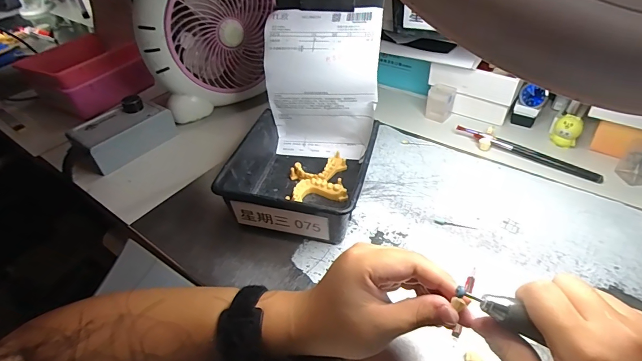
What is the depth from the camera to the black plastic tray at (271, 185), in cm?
46.2
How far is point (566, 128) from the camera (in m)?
0.504
